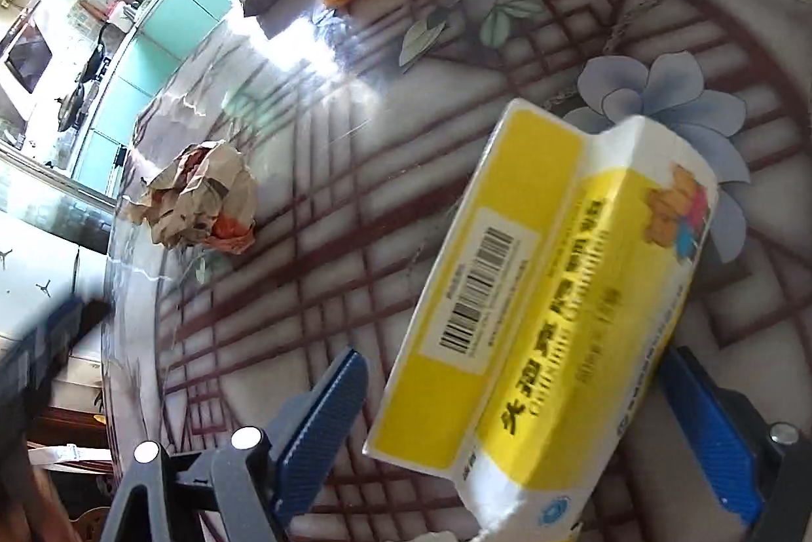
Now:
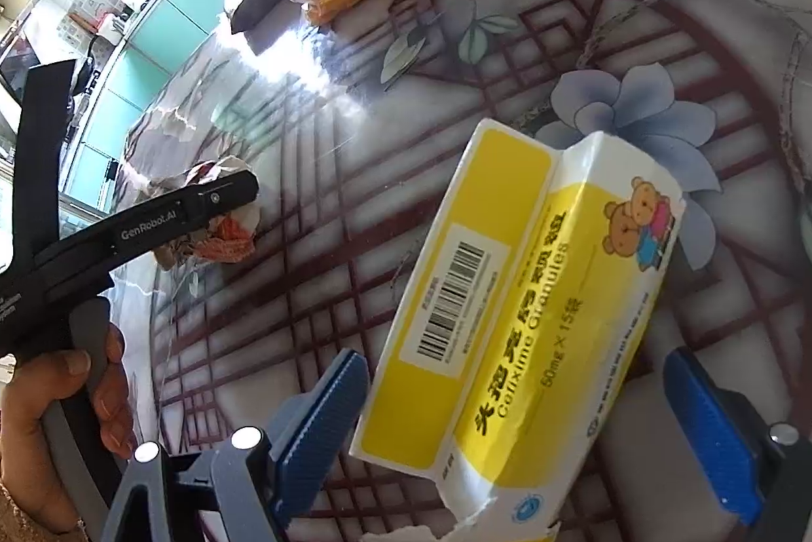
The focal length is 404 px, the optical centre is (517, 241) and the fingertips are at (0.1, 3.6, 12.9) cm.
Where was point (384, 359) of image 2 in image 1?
[404, 351]
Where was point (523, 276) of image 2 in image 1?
[555, 265]
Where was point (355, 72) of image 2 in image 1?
[372, 55]
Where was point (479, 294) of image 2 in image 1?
[506, 283]
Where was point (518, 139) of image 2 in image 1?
[550, 122]
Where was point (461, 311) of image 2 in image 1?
[487, 301]
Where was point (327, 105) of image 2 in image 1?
[342, 88]
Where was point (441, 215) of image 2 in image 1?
[469, 199]
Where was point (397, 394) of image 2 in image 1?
[416, 389]
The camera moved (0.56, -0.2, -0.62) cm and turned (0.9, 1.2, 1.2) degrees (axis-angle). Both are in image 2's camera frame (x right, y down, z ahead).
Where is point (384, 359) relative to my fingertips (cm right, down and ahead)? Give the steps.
In image 1: (404, 351)
Lens distortion: too large to triangulate
Depth by eye ≈ 11.0 cm
Right of the camera ≈ -3.9 cm
Down from the camera ≈ 3.4 cm
From the fingertips = (right, down, depth) − fingertips = (-3.9, 3.4, 11.0) − (0.1, 3.6, 12.9) = (-4.0, -0.2, -1.9) cm
Would the fingertips close on that exact spot? maybe
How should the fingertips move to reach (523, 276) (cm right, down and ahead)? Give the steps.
In image 1: (555, 265)
Lens distortion: small
With the camera's turn undone = (555, 265) rotated by (-0.9, -1.2, -1.2) degrees = (547, 271)
Parallax in x = 547 − 523 = 24 px
Pixels from centre = 547 − 517 = 30 px
Depth = (focal length × move right − pixels from centre × move ahead) ÷ parallax = (404 × 0.56 − 30 × (-0.62)) ÷ 24 = (226.24 − (-18.6)) ÷ 24 = 244.84 ÷ 24 = 10.2 cm
Right of the camera = (x − centre x) × depth ÷ focal length = (523 − 517) × 10.2 ÷ 404 = 0.2 cm
Down from the camera = (y − centre y) × depth ÷ focal length = (276 − 241) × 10.2 ÷ 404 = 0.9 cm
From the fingertips = (right, down, depth) − fingertips = (0.2, 0.9, 10.2) − (0.1, 3.6, 12.9) = (0.1, -2.7, -2.7) cm
Would the fingertips close on that exact spot? no
